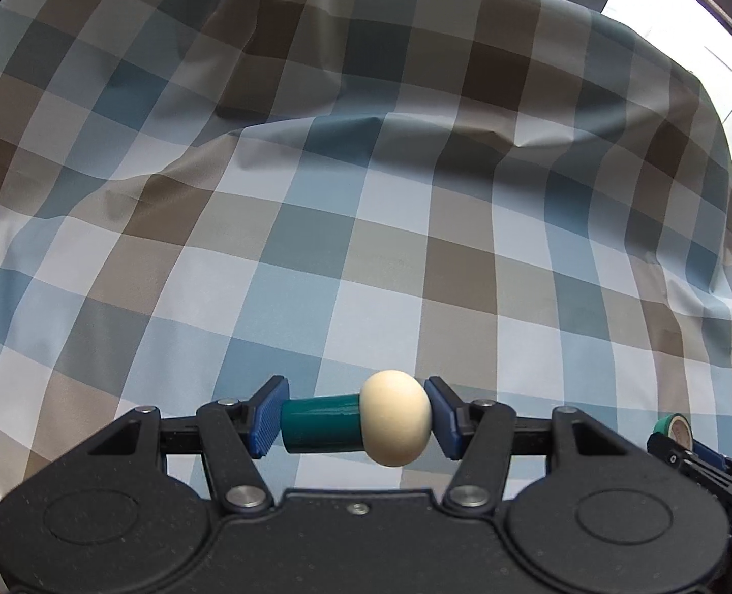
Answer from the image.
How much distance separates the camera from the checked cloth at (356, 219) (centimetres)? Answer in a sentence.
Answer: In camera coordinates, the checked cloth at (356, 219) has a depth of 31.0cm.
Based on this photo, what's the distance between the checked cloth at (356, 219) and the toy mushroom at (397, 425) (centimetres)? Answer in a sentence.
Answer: The 3D distance between the checked cloth at (356, 219) and the toy mushroom at (397, 425) comes to 22.3cm.
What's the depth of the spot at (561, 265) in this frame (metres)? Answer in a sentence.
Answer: The depth of the spot at (561, 265) is 0.330m.
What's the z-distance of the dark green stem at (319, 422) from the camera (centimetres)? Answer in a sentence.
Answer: The camera sees the dark green stem at (319, 422) at a depth of 11.7cm.
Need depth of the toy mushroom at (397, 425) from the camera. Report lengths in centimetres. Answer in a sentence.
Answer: The estimated depth of the toy mushroom at (397, 425) from the camera is 11.3cm.
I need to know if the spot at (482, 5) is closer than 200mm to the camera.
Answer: Nope.
